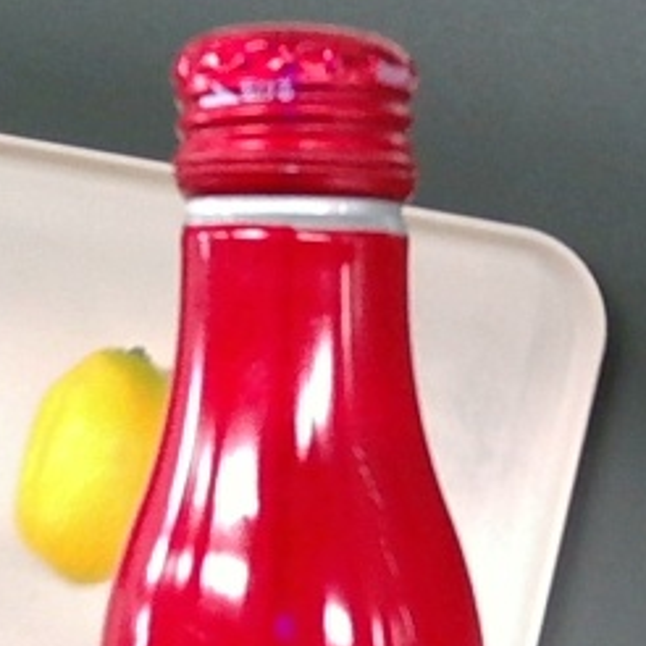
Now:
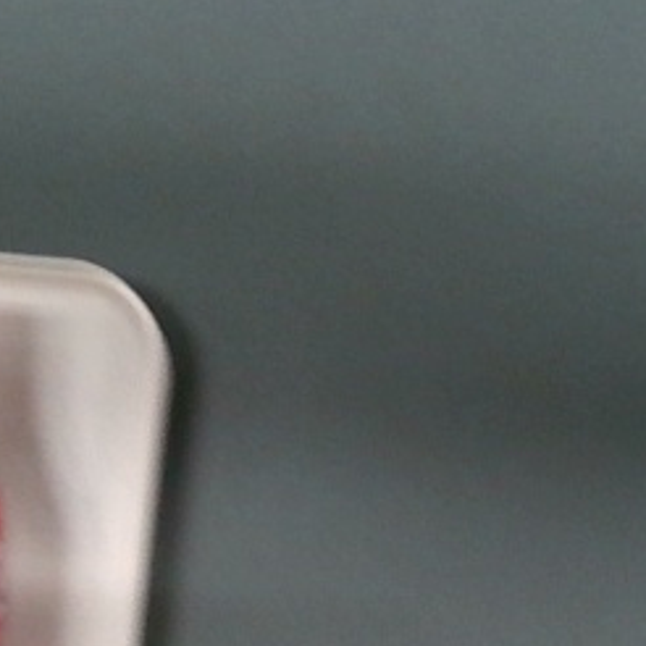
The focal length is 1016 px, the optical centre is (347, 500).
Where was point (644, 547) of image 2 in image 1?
out of view
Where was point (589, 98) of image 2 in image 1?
out of view
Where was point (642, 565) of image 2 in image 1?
out of view
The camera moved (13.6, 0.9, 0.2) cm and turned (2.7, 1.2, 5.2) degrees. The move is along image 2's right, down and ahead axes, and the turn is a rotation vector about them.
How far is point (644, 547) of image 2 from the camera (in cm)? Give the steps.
Same point in image 1: out of view, so can't triangulate
Estimated depth ≈ 32.9 cm
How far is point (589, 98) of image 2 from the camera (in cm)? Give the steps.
Same point in image 1: out of view, so can't triangulate
Estimated depth ≈ 33.5 cm
